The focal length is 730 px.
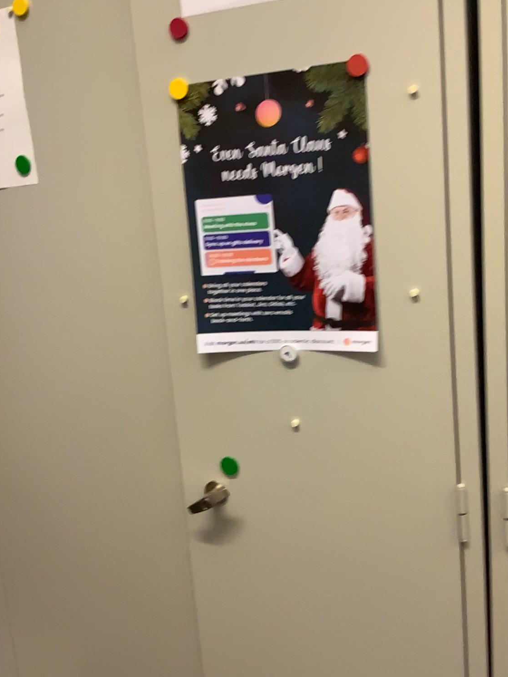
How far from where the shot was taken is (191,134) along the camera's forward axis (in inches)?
43.9

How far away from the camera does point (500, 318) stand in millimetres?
1019

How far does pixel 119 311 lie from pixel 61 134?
1.04ft

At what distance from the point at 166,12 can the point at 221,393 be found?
0.60m

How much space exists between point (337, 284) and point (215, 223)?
216 millimetres

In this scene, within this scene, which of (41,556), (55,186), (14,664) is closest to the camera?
(55,186)

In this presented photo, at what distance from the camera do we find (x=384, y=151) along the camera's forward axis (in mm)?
1024

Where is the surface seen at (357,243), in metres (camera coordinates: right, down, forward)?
(0.15, -0.14, 1.07)

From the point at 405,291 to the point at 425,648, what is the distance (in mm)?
577

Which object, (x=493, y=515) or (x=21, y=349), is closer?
(x=493, y=515)

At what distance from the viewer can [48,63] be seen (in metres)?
1.21

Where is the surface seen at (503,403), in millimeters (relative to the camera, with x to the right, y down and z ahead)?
(360, 93, 1046)

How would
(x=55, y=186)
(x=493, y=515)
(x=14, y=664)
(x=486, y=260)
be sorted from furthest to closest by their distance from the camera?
1. (x=14, y=664)
2. (x=55, y=186)
3. (x=493, y=515)
4. (x=486, y=260)

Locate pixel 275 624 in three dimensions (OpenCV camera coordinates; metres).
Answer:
(0.04, 0.49, 1.26)

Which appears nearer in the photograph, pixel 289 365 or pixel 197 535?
pixel 289 365

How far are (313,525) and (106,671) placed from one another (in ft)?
1.90

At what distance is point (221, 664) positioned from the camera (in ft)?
4.35

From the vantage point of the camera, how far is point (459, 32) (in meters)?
0.96

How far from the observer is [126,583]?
1.38 metres

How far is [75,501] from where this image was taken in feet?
4.58

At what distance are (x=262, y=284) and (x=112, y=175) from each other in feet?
1.04

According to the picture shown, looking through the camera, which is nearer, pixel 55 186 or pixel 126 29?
pixel 126 29

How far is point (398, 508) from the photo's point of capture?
1.14m
